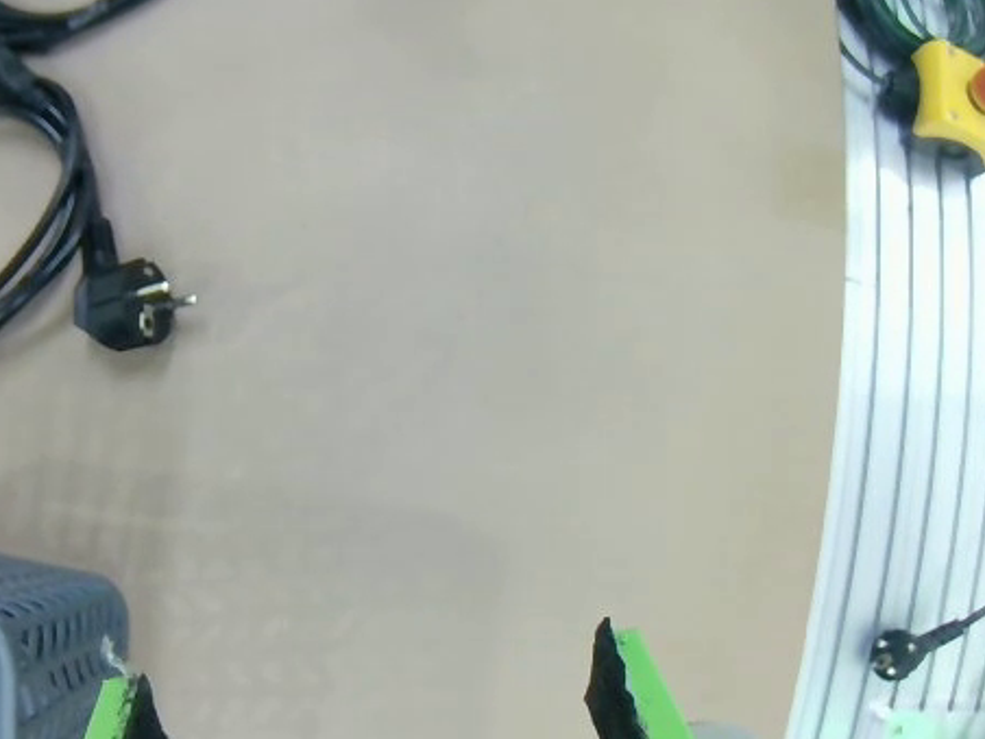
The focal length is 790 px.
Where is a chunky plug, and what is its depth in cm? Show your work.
Position in the image: (120, 308)
Endpoints: (100, 340), (157, 268)
Size in pixels = √((157 - 100)² + (340 - 268)²) = 92 px
Actual size ≈ 3.8 cm
Distance = focal length × actual size / size in pixels = 790 × 3.8 / 92 = 32.6 cm
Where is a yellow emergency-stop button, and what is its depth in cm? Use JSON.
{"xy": [959, 90], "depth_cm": 40.6}
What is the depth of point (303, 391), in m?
0.335
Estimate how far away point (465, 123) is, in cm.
33.2
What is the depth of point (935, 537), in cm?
46.4
